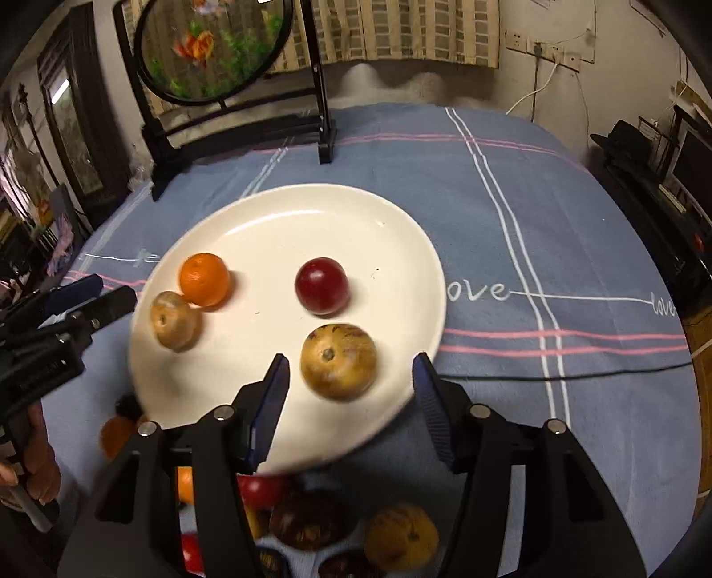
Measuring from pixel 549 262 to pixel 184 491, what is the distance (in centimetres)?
32.4

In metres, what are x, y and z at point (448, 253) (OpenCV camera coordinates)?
(0.081, -0.031, 0.221)

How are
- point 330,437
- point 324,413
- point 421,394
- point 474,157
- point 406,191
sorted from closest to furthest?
point 421,394 → point 330,437 → point 324,413 → point 406,191 → point 474,157

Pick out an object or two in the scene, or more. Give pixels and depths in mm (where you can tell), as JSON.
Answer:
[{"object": "dark red plum", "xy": [322, 285], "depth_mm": 175}, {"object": "black stand", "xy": [213, 50]}, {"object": "white plate", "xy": [337, 212], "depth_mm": 249}, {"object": "black cable", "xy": [577, 377]}, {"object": "orange mandarin", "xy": [204, 278], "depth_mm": 192}]

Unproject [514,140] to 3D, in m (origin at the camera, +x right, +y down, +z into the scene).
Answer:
(0.264, -0.245, 0.339)

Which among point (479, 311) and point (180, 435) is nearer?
point (180, 435)

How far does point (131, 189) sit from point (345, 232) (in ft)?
4.63

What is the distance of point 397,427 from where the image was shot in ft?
0.48

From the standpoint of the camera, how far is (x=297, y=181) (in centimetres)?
34.2

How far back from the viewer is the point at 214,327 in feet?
0.67

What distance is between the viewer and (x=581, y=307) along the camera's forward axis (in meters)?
0.17

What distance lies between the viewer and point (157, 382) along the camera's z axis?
0.16 metres

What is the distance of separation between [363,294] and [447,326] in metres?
0.07

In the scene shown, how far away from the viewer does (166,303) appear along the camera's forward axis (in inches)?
6.94

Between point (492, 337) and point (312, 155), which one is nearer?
point (492, 337)

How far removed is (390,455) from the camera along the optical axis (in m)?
0.14

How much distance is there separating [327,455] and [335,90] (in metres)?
1.10

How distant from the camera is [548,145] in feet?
1.09
